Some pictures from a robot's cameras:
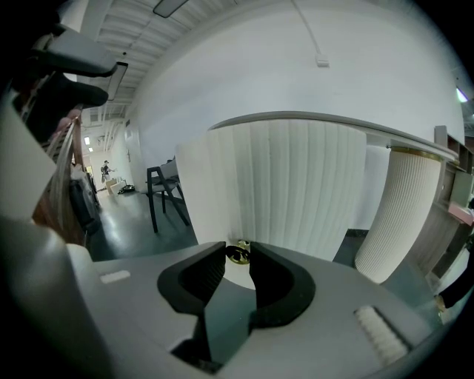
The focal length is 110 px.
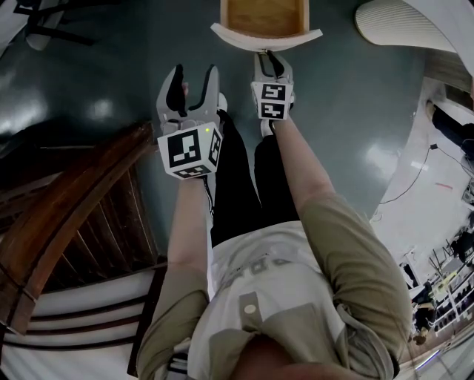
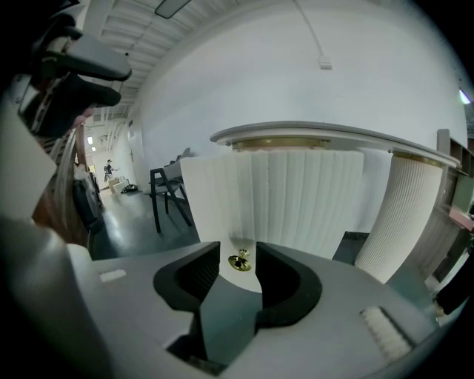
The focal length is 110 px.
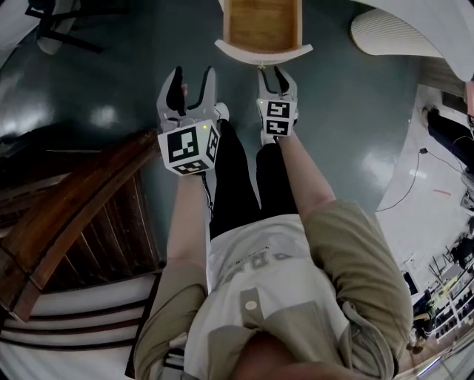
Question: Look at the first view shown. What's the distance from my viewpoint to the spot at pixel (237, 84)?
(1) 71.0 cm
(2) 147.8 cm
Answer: 1

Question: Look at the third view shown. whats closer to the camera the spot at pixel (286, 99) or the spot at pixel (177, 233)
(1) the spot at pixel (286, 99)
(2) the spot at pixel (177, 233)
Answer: 1

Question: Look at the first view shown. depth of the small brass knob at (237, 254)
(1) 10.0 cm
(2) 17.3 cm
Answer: 1

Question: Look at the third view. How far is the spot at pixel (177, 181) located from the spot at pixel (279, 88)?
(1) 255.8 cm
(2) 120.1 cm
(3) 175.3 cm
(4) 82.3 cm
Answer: 2

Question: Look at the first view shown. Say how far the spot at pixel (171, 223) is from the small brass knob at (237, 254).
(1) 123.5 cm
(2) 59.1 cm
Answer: 1

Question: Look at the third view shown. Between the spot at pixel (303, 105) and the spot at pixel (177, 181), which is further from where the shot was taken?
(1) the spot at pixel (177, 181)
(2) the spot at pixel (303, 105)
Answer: 1

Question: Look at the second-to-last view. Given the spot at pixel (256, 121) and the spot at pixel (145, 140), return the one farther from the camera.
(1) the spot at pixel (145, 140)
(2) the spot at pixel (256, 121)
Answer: 1

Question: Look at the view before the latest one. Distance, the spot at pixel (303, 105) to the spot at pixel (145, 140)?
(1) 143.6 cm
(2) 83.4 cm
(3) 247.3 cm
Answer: 3

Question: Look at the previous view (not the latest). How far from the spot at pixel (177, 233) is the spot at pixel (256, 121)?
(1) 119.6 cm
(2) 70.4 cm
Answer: 1

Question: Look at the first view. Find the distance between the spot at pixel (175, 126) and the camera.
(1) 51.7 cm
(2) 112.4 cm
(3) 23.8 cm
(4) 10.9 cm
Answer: 2

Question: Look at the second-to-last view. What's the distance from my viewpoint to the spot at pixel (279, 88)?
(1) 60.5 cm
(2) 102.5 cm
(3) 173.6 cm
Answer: 1

